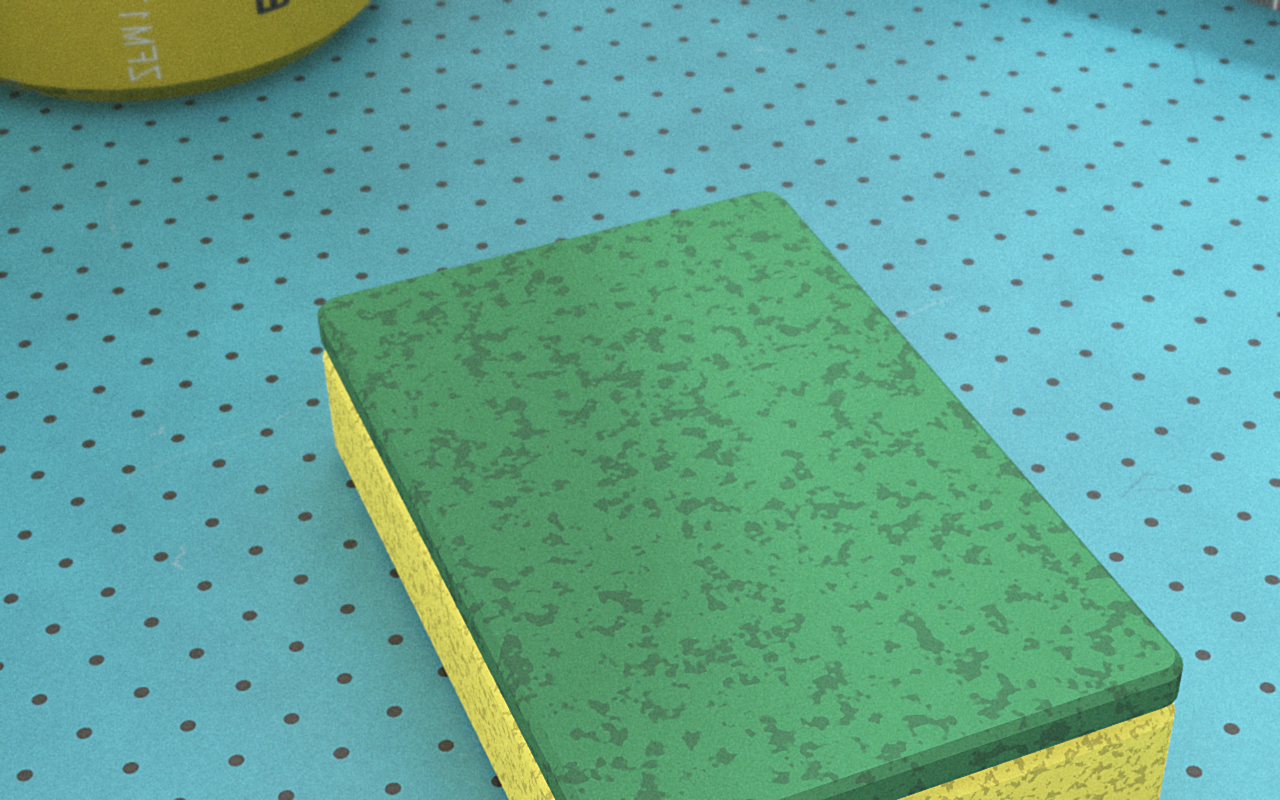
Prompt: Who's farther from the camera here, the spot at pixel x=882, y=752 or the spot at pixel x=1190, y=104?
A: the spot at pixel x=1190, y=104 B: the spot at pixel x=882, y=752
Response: A

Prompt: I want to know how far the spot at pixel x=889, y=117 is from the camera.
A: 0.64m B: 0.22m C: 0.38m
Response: C

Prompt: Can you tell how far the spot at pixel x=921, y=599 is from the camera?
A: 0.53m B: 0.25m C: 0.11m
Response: B

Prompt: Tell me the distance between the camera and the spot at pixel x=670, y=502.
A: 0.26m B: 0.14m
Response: A

